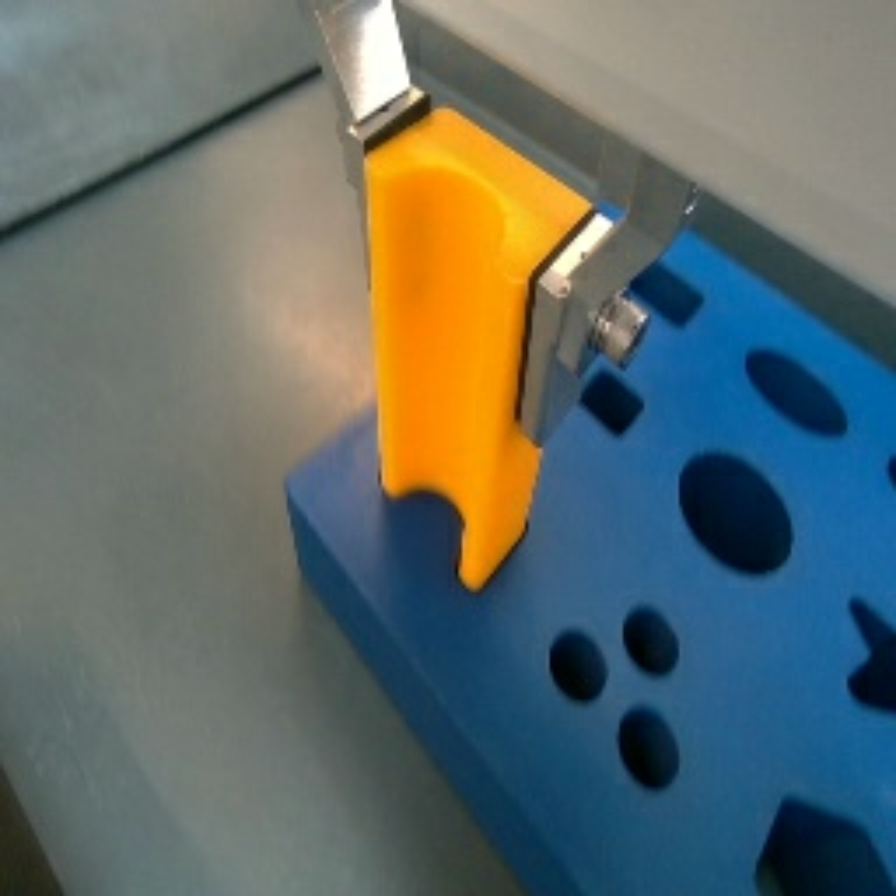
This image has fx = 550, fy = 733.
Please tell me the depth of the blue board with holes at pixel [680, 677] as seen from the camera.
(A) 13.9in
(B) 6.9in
(B)
